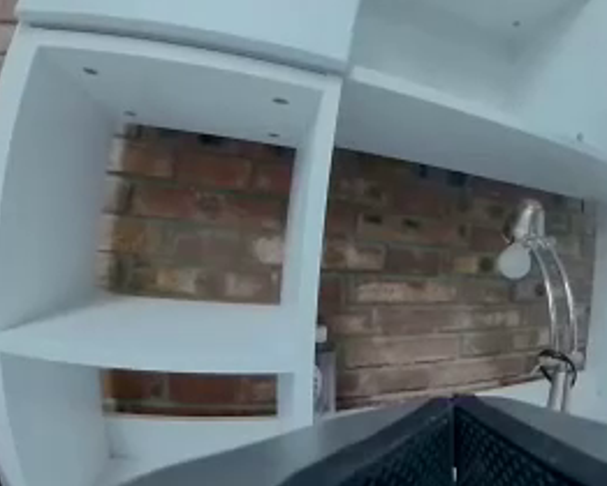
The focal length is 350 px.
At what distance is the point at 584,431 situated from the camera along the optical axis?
0.06m

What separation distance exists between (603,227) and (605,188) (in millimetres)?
165

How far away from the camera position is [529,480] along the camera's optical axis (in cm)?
5.6

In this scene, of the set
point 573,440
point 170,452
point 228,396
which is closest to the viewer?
point 573,440

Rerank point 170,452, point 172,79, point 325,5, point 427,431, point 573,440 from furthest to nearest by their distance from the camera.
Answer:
1. point 170,452
2. point 172,79
3. point 325,5
4. point 427,431
5. point 573,440

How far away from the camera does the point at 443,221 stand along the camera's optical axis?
24.15 inches

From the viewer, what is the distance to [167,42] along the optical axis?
26.9 centimetres

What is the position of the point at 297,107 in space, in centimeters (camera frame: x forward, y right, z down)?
(33.7, -1.1, -13.0)

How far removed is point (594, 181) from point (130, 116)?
71.6 cm

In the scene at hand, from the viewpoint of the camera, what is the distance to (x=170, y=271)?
0.56m

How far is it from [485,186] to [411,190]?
167 mm

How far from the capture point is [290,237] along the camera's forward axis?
1.402 ft

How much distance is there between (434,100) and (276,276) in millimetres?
368

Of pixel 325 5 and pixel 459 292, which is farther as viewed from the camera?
pixel 459 292

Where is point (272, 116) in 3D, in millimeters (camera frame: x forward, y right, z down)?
(377, -38, -133)

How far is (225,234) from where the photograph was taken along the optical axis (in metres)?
0.56

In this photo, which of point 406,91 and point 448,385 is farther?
point 448,385

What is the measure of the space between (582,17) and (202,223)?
68.9cm

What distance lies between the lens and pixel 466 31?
54.0 cm

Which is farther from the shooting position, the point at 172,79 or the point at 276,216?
the point at 276,216

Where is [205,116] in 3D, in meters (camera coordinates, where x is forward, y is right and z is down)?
(0.411, -0.118, -0.141)

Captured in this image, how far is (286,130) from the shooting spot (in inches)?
16.61

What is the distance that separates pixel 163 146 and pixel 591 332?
36.40 inches
